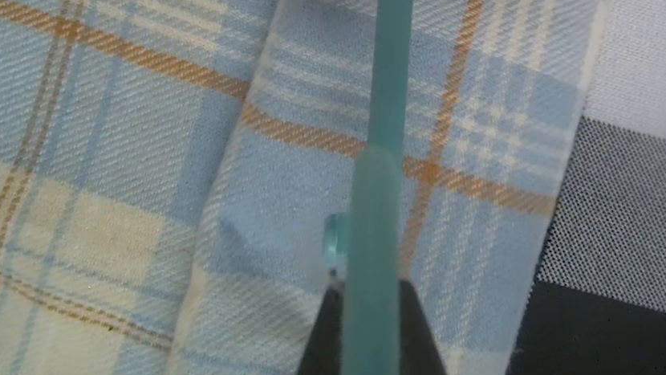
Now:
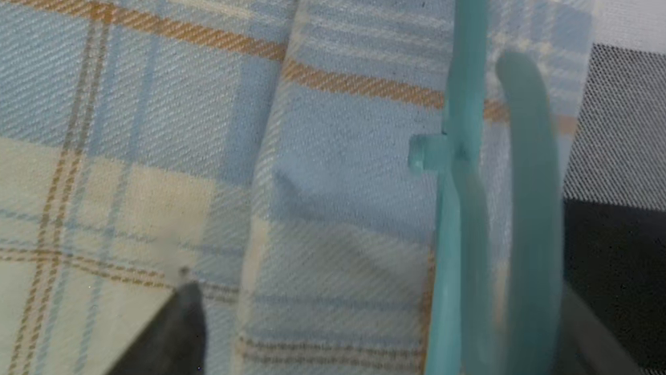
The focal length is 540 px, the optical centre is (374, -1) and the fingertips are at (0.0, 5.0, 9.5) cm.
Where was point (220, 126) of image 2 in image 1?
[174, 161]
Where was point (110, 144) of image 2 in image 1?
[61, 167]
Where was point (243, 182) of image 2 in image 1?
[192, 223]
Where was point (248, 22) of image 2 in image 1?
[213, 55]
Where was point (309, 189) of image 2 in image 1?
[256, 242]
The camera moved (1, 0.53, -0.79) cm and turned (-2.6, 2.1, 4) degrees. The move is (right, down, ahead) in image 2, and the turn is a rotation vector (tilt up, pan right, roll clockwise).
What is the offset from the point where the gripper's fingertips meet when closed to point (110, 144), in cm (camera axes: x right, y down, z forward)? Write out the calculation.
Same point in image 1: (61, 167)
Lens distortion: small, but non-square pixels can throw off triangulation
Depth by eye ≈ 22.2 cm
Right of the camera ≈ -10.8 cm
Down from the camera ≈ 5.6 cm
Offset = (right, down, depth) - fingertips = (-10.8, 5.6, 22.2) - (0.0, 5.0, 9.5) = (-10.8, 0.6, 12.7) cm
Between the fingers? no
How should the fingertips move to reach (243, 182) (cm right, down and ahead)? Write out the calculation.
Same point in image 1: (192, 223)
Lens distortion: small, but non-square pixels can throw off triangulation
Depth by eye ≈ 22.9 cm
Right of the camera ≈ -5.5 cm
Down from the camera ≈ 7.3 cm
Offset = (right, down, depth) - fingertips = (-5.5, 7.3, 22.9) - (0.0, 5.0, 9.5) = (-5.5, 2.3, 13.4) cm
Between the fingers? no
